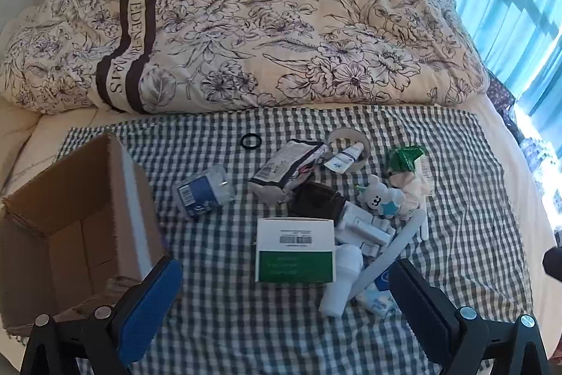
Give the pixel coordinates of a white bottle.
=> x=341, y=286
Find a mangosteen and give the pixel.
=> Not in view.
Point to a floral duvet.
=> x=254, y=27
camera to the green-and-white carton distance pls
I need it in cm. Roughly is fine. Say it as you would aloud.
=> Twenty-seven centimetres.
